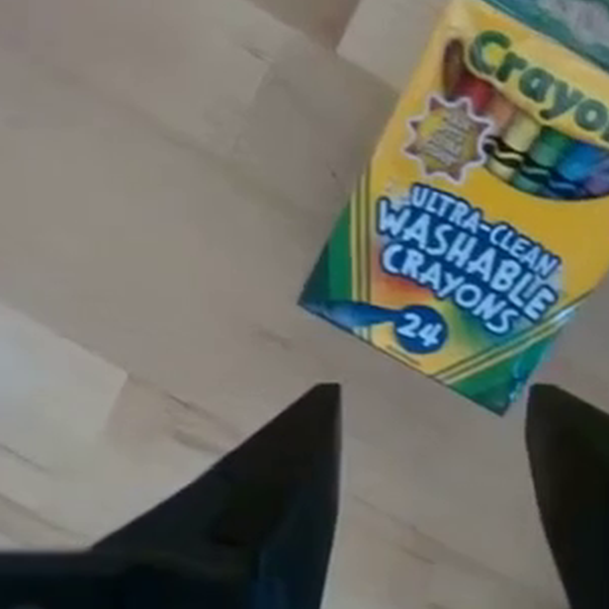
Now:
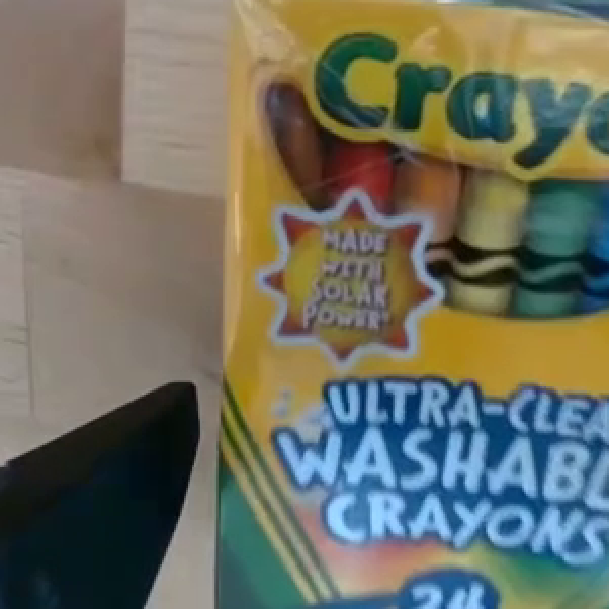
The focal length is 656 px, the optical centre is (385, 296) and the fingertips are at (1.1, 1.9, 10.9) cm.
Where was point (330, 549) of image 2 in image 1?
[377, 272]
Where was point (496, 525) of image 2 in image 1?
[462, 292]
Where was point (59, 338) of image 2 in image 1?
[266, 124]
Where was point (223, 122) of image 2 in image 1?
[424, 45]
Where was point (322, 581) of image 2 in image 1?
[365, 290]
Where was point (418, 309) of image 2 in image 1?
[471, 163]
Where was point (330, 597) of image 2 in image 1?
[364, 301]
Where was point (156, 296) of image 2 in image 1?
[330, 125]
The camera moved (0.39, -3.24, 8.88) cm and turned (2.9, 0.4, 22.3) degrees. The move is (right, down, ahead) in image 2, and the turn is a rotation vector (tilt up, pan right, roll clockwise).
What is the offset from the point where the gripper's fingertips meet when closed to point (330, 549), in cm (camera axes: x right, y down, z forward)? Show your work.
In image 1: (377, 272)
Lens distortion: small
Without the rotation = (377, 272) rotated by (-2.9, -0.4, -22.3) degrees = (370, 310)
Parallax in y = 310 - 549 = -239 px
Pixels from centre = 310 - 296 = 14 px
Depth = (focal length * move down - pixels from centre * move ahead) / parallax = (656 * (-3.24) - 14 * 8.88) / (-239) = (-2125.44 - 124.32) / (-239) = -2249.76 / (-239) = 9.4 cm
Right of the camera = (x - centre x) * depth / focal length = (330 - 385) * 9.4 / 656 = -0.8 cm
Down from the camera = (y - centre y) * depth / focal length = (549 - 296) * 9.4 / 656 = 3.6 cm
From the fingertips = (right, down, depth) - fingertips = (-0.8, 3.6, 9.4) - (1.1, 1.9, 10.9) = (-1.9, 1.7, -1.5) cm
Between the fingers? maybe
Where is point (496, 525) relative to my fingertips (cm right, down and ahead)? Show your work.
In image 1: (462, 292)
Lens distortion: small
Without the rotation = (462, 292) rotated by (-2.9, -0.4, -22.3) degrees = (457, 296)
Parallax in y = 296 - 525 = -229 px
Pixels from centre = 296 - 296 = 0 px
Depth = (focal length * move down - pixels from centre * move ahead) / parallax = (656 * (-3.24) - 0 * 8.88) / (-229) = (-2125.44 - 0) / (-229) = -2125.44 / (-229) = 9.3 cm
Right of the camera = (x - centre x) * depth / focal length = (496 - 385) * 9.3 / 656 = 1.6 cm
Down from the camera = (y - centre y) * depth / focal length = (525 - 296) * 9.3 / 656 = 3.2 cm
From the fingertips = (right, down, depth) - fingertips = (1.6, 3.2, 9.3) - (1.1, 1.9, 10.9) = (0.5, 1.3, -1.6) cm
Between the fingers? yes
